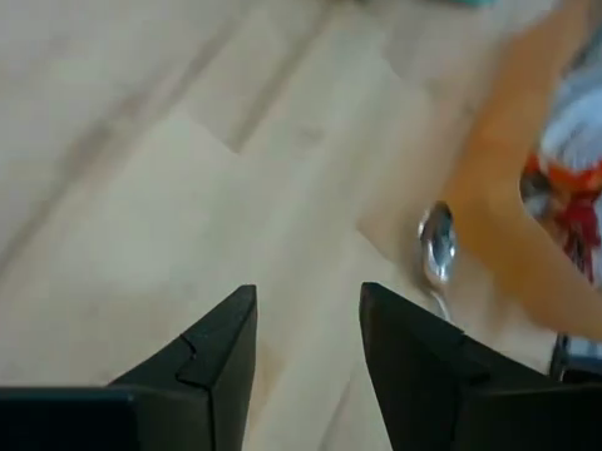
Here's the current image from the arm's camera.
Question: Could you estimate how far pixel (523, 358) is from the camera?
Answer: 336 mm.

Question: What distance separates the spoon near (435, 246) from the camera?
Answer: 278 mm.

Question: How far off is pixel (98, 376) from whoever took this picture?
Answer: 173 mm.

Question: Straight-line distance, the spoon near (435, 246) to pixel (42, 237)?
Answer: 230 mm.

